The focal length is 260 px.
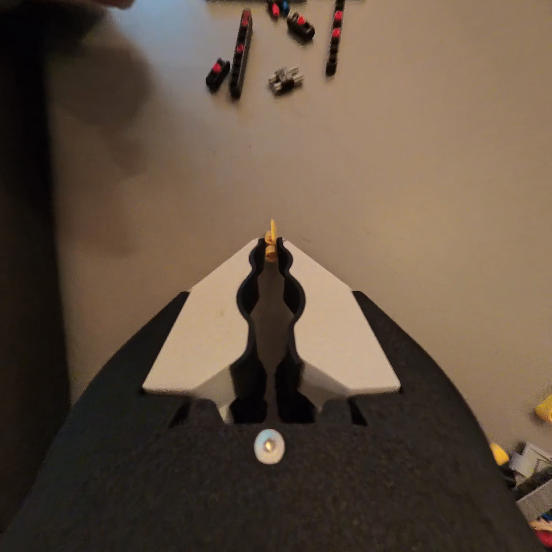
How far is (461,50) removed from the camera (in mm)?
182

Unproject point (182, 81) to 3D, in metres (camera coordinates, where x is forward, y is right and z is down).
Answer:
(0.191, -0.071, -0.149)

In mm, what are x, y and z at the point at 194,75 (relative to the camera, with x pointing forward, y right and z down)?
(192, -62, -154)

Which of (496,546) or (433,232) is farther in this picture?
(433,232)

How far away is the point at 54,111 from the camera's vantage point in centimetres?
19.2

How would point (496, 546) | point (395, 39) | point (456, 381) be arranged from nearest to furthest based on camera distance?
point (496, 546) → point (456, 381) → point (395, 39)

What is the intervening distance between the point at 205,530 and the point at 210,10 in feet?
1.006

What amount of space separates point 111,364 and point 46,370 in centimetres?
11.3

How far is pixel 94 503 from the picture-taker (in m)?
0.044

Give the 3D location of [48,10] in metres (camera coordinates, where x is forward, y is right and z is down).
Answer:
(0.214, -0.195, -0.229)

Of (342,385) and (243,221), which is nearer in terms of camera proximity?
(342,385)

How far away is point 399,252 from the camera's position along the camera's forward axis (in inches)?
6.20

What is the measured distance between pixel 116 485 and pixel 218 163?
6.87 inches

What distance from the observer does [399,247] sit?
0.518ft

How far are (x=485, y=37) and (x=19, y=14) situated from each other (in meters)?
0.367

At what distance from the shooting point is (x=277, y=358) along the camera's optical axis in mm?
150

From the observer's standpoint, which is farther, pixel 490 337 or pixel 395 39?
pixel 395 39

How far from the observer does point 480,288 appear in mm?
150

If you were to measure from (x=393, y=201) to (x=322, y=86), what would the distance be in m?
0.101

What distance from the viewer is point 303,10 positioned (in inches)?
7.80

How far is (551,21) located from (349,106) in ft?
0.526

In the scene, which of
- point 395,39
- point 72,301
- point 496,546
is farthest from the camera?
point 395,39

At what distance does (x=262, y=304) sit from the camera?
0.511 ft
